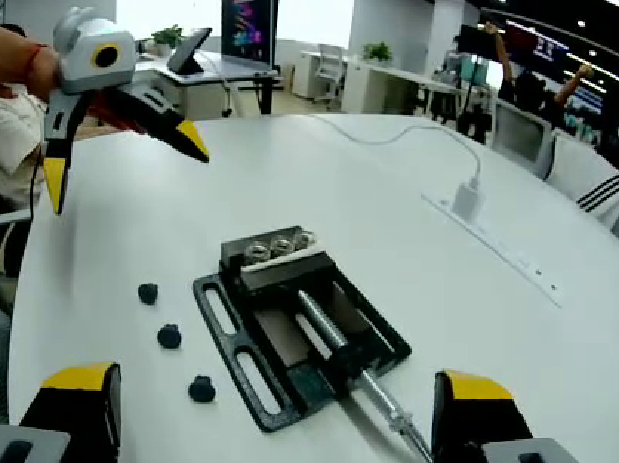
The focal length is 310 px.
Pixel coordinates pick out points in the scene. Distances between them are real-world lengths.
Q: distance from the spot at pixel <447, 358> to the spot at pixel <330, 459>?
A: 137 millimetres
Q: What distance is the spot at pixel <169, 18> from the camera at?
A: 3047 millimetres
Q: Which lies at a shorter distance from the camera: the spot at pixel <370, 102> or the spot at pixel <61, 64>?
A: The spot at pixel <61, 64>
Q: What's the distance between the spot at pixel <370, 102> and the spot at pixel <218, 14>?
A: 2358 millimetres
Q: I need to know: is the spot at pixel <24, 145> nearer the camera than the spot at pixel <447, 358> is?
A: No
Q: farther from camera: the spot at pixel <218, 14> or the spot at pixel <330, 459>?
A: The spot at pixel <218, 14>
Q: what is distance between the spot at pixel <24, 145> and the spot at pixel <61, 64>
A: 651 millimetres
